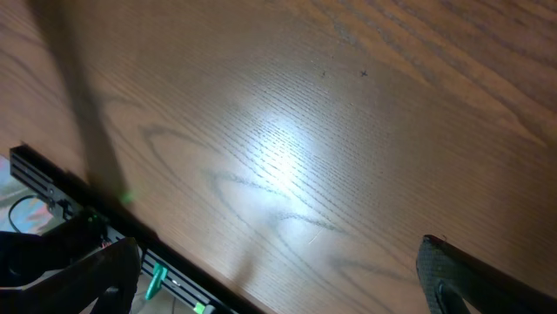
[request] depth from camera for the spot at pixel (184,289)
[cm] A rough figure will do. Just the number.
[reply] 44
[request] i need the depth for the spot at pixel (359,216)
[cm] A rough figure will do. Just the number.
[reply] 32
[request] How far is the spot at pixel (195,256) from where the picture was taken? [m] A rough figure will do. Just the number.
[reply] 0.44
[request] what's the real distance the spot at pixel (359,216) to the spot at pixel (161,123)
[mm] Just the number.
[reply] 275
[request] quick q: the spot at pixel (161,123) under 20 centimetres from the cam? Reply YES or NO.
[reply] NO
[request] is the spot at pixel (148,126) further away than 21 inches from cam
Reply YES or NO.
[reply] NO
